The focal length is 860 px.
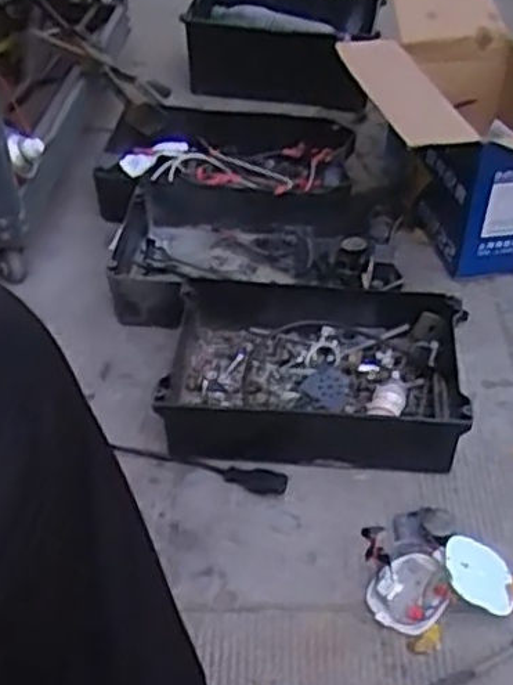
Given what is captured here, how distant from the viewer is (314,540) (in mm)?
844

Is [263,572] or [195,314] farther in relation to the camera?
[195,314]

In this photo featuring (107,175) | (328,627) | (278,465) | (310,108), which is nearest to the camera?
(328,627)

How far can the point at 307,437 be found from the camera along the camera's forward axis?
2.946ft

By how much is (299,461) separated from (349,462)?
0.177 feet

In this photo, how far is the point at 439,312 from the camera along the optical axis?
1026mm

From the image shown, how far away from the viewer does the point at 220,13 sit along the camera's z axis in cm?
159.1

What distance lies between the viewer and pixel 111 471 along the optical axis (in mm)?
497

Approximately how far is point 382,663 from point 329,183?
72.0 cm

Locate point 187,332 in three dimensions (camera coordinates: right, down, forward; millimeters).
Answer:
(-84, -11, 1068)

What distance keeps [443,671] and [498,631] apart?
0.225 ft

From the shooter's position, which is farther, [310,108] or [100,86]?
[310,108]

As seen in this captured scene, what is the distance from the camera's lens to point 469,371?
104.0 centimetres

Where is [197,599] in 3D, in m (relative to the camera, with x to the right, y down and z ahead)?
(-0.057, 0.246, 0.817)

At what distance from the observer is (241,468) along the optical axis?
91.9 cm

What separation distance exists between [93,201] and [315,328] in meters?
0.422

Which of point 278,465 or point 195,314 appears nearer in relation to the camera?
point 278,465

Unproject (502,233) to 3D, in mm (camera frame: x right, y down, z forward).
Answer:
(334, -148, 1152)

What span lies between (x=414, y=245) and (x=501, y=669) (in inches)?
25.94

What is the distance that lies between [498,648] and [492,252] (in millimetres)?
579

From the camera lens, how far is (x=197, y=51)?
1.585 metres

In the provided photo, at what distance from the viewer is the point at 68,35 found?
4.380 feet

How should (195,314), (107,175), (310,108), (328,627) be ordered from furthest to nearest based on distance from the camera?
(310,108), (107,175), (195,314), (328,627)
